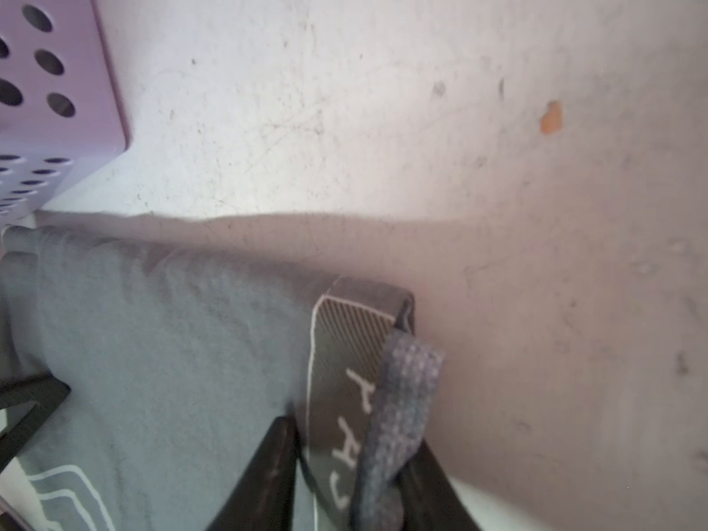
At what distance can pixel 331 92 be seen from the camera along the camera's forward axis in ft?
0.292

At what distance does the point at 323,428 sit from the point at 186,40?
133 mm

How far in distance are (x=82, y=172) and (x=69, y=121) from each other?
0.041 m

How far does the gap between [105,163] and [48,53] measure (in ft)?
0.140

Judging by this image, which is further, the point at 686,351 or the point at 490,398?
the point at 490,398

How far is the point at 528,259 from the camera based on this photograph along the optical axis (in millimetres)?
75

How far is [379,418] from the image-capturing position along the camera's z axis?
0.069 metres

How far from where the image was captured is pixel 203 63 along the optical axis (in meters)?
0.108

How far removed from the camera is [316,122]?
9.3cm

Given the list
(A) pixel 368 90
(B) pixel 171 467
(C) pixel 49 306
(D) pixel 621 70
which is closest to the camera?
(D) pixel 621 70

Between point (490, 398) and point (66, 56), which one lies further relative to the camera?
point (66, 56)

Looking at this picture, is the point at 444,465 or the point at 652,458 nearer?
the point at 652,458

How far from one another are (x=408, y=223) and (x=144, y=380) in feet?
0.415

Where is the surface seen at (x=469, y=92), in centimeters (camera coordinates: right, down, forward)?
(2.9, -4.0, 7.4)

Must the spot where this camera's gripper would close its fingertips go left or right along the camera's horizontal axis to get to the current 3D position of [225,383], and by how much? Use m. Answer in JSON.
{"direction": "left", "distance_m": 0.045}

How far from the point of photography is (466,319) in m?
0.084

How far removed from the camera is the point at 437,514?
0.195 feet

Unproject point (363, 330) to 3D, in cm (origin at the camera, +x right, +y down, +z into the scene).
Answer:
(0.2, 1.4, 7.0)

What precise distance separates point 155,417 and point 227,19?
0.490ft

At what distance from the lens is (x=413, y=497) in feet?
0.218

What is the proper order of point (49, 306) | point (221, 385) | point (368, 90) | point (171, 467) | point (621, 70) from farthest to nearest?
1. point (49, 306)
2. point (171, 467)
3. point (221, 385)
4. point (368, 90)
5. point (621, 70)

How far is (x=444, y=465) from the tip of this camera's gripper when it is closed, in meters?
0.031

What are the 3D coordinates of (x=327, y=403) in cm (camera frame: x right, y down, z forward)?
(-0.7, 3.3, 7.5)

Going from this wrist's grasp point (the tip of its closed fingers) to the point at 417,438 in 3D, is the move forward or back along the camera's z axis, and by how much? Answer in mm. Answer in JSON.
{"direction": "back", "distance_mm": 24}

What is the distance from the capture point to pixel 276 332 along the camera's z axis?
89mm

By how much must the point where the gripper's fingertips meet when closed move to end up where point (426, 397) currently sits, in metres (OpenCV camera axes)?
(0.017, -0.022, -0.027)

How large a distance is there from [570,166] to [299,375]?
0.272 ft
